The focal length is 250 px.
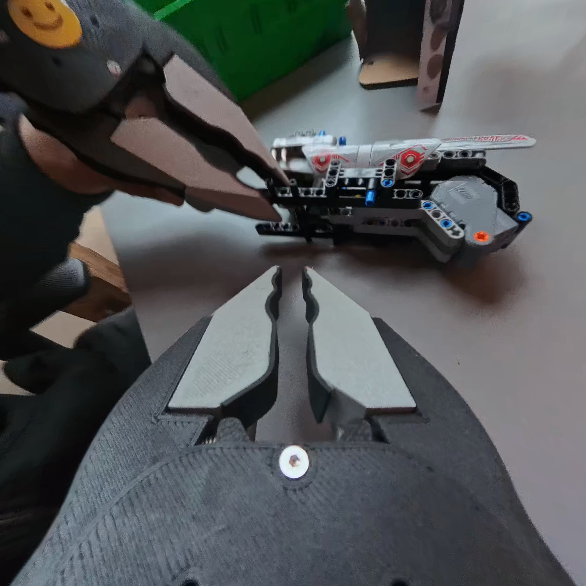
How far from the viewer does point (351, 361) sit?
0.252 ft

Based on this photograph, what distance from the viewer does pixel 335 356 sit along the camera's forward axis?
0.257 ft

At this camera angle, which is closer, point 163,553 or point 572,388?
point 163,553

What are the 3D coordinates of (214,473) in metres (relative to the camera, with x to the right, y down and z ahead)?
(-0.015, 0.035, 0.048)

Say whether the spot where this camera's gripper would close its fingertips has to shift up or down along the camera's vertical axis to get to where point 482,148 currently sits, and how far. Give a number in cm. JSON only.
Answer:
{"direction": "up", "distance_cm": 7.1}

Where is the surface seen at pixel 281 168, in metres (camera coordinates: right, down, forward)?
(-0.008, -0.088, 0.174)

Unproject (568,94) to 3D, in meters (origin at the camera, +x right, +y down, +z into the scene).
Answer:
(0.227, -0.163, 0.202)

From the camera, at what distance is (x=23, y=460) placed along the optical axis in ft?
0.584

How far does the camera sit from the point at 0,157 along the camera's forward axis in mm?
158

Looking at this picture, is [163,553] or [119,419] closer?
[163,553]

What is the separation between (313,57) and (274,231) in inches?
12.36

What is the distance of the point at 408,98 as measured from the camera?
0.825 ft

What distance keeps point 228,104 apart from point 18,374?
31.5 cm

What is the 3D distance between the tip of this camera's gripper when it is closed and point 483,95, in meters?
0.256

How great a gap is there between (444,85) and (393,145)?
14.2 centimetres

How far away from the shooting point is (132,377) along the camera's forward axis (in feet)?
0.937

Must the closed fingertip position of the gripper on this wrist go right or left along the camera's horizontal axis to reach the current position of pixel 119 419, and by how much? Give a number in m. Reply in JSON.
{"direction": "left", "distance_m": 0.043}

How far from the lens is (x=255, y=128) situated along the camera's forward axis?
30.0cm

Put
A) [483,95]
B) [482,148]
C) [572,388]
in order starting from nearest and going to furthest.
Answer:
[572,388]
[482,148]
[483,95]

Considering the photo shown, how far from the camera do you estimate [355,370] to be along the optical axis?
0.074 metres

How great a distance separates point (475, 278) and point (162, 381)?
0.592 ft

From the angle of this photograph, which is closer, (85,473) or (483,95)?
(85,473)

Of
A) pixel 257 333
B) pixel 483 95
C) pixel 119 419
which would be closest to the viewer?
pixel 119 419

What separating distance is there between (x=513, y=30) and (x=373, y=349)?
1.302 ft

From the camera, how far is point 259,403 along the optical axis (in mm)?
71

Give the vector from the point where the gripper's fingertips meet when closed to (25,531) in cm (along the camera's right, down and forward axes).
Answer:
(-17.3, 16.9, 0.7)

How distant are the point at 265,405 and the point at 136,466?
3.3cm
